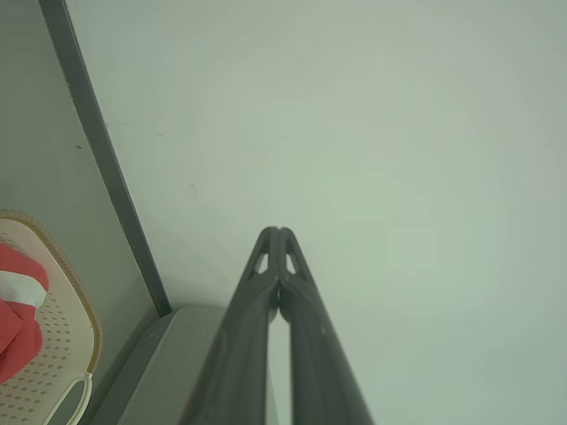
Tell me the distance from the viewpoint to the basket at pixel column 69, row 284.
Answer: 0.395m
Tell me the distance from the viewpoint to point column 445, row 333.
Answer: 0.742m
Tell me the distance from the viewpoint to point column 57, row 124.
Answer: 0.535m
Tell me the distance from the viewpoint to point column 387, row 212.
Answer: 0.618m
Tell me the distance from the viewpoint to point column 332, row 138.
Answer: 0.569m
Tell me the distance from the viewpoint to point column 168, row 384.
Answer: 0.583m
